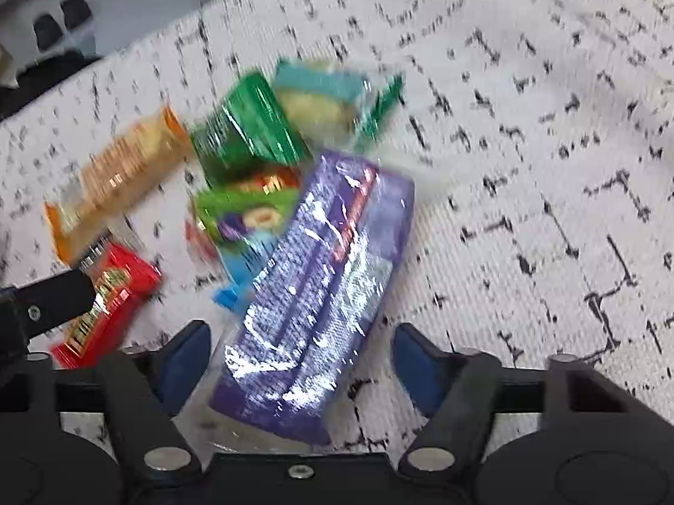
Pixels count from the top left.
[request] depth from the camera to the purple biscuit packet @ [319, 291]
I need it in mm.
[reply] Roughly 147 millimetres.
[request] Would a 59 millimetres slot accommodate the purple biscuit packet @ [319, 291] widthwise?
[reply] Yep.
